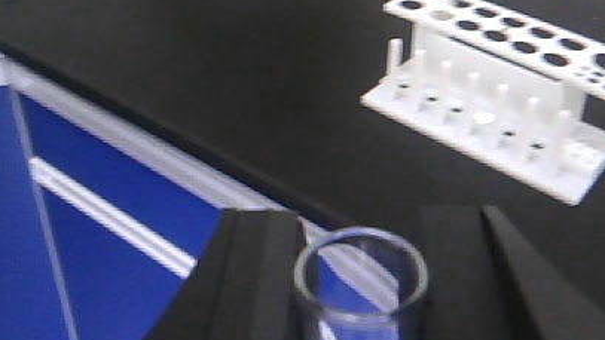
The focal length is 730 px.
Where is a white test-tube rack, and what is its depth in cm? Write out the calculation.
Pixel: (495, 82)
Endpoints: (470, 156), (526, 15)
Span in pixels = √((526 − 470)² + (156 − 15)²) = 152 px
Real span ≈ 13.6 cm
Depth = focal length × real span ÷ span in pixels = 730 × 13.6 ÷ 152 = 65.3 cm
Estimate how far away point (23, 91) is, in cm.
86.8
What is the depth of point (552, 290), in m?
0.09
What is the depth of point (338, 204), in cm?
58.0
